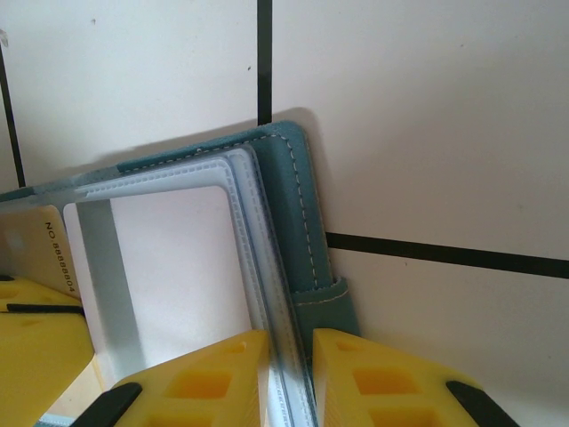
fingertips to the yellow-orange credit card under 68 millimetres? Answer yes or no.
no
